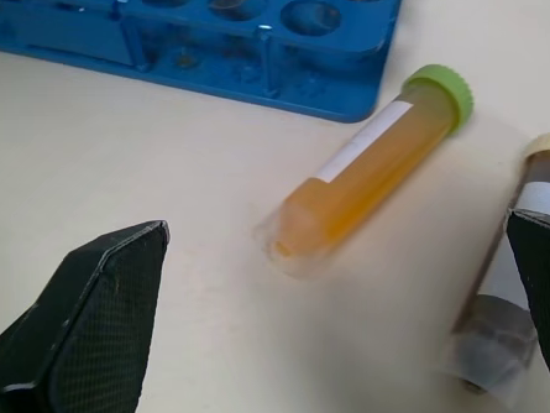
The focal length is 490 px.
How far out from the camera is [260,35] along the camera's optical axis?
0.729 ft

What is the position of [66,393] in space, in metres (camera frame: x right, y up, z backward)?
(-0.025, -0.023, -0.060)

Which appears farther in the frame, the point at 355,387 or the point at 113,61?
the point at 113,61

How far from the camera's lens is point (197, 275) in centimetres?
20.0

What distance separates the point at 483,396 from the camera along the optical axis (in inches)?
6.61

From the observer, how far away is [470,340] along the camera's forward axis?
0.163 metres

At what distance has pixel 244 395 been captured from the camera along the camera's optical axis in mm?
174

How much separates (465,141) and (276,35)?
10.3cm

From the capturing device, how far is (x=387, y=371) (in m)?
0.176

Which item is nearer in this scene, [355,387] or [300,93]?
[355,387]

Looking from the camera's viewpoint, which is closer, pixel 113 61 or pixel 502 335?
pixel 502 335

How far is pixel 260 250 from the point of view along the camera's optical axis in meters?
0.205

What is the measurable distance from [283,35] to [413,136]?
7.3cm

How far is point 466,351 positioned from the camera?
163 millimetres

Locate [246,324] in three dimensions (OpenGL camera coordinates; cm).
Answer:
(-1.1, -4.5, -18.8)

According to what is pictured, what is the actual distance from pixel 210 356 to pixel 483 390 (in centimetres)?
9.6

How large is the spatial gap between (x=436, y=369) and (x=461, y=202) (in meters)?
0.076

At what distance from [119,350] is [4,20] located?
0.910 feet

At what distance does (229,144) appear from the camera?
23.9 cm

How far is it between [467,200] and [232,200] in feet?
0.341

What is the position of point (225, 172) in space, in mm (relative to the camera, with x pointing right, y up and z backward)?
(-23, 16, -229)
